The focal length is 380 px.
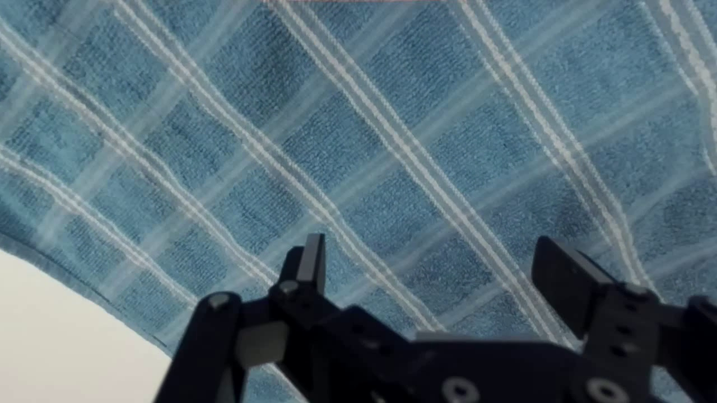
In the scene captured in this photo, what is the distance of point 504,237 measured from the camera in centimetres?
21.1

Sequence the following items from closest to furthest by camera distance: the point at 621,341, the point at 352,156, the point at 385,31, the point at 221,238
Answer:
the point at 621,341 → the point at 385,31 → the point at 352,156 → the point at 221,238

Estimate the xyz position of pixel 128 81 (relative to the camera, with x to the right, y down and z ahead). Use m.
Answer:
(-0.113, -0.060, 0.193)

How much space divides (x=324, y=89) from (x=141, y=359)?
0.800ft

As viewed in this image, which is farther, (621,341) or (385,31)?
(385,31)

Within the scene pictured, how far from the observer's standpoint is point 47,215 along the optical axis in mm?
233

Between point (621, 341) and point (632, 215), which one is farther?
point (632, 215)

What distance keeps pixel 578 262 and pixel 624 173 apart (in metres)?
0.091

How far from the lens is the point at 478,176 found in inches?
7.80

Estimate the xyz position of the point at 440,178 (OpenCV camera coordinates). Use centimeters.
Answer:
(4.6, -1.2, 20.0)

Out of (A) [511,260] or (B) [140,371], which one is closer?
(A) [511,260]

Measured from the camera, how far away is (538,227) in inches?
8.13

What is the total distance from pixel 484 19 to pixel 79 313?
1.026 feet

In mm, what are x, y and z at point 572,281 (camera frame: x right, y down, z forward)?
(75, 28, 131)

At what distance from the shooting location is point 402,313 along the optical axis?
239 mm

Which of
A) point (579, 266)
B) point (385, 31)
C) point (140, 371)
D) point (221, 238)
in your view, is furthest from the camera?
point (140, 371)

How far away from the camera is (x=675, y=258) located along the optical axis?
210 millimetres

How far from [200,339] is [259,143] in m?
0.125

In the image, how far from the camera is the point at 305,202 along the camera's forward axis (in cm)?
21.2

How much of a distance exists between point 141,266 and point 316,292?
179 mm

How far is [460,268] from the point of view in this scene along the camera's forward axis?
221 mm

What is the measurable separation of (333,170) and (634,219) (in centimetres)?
16.0

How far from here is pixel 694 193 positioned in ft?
0.632
